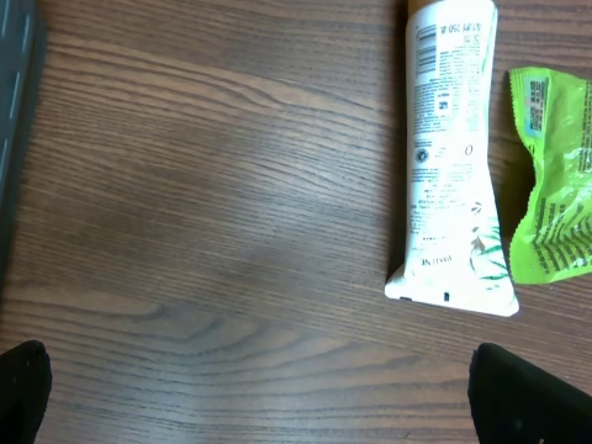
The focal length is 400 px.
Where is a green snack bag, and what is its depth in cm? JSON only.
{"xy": [580, 236], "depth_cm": 25.6}
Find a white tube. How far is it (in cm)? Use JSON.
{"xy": [454, 275], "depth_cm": 24.1}
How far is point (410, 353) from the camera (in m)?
0.283
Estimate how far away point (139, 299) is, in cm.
27.6
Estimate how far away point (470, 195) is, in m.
0.235
